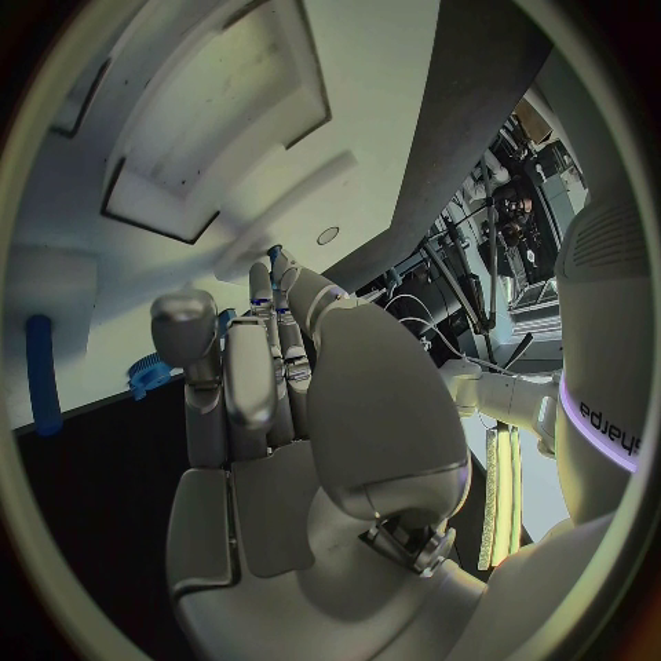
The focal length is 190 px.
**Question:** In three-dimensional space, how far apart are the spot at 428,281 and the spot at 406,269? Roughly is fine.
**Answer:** 9 inches

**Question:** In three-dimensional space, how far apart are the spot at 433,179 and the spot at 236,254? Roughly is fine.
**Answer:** 9 inches

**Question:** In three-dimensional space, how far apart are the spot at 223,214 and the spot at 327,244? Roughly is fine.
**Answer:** 5 inches

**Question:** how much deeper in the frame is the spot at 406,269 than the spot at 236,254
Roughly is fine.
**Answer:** 46 inches

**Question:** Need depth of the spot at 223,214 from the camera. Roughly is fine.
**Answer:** 3 inches

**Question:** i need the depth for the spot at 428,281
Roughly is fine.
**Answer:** 53 inches

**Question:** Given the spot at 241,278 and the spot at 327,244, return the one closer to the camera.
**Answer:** The spot at 241,278

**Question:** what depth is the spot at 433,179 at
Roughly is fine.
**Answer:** 7 inches

